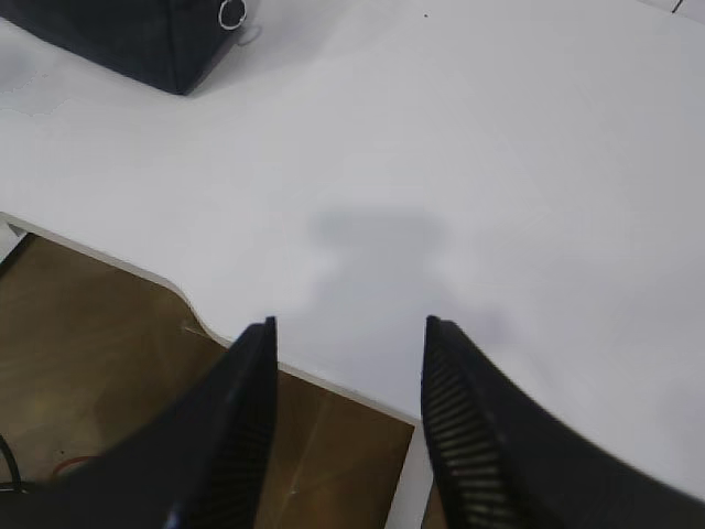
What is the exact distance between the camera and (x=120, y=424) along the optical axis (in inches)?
41.76

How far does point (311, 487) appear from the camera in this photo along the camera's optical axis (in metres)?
1.040

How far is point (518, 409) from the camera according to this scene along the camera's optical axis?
0.273 ft

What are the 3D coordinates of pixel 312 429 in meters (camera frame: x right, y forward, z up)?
(-0.087, 1.097, -0.375)

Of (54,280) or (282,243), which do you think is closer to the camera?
(282,243)

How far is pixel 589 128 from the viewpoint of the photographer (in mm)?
531

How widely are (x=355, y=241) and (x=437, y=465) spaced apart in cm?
32.4

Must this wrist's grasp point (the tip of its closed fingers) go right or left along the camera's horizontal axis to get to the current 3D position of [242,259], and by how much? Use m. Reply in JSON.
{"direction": "left", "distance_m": 0.083}

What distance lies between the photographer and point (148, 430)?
77 mm

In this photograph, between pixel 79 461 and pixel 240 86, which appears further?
pixel 79 461

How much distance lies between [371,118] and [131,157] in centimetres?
21.0

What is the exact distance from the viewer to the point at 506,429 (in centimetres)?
7.7

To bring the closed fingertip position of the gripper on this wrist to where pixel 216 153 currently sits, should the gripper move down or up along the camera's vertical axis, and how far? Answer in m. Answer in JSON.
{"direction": "up", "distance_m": 0.101}

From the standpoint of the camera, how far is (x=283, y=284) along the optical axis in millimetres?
400

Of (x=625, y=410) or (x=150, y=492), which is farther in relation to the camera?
(x=625, y=410)

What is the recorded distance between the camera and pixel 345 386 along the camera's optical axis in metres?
0.367

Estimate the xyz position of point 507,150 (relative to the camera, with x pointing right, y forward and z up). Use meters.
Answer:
(0.141, 0.502, 0.086)

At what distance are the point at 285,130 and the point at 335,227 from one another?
4.27 inches

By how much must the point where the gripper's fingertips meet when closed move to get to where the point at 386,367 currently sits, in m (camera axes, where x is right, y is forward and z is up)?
(0.023, 0.256, -0.061)

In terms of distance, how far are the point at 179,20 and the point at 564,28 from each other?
1.378ft

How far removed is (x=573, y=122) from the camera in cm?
53.2

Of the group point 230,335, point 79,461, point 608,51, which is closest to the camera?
point 230,335

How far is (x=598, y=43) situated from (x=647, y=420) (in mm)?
414

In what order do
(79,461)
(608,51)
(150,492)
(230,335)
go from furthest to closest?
(79,461) → (608,51) → (230,335) → (150,492)

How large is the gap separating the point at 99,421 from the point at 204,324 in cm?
83.6

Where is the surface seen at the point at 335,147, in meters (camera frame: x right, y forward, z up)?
(-0.018, 0.476, 0.085)

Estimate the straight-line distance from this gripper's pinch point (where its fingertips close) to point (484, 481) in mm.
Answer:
48
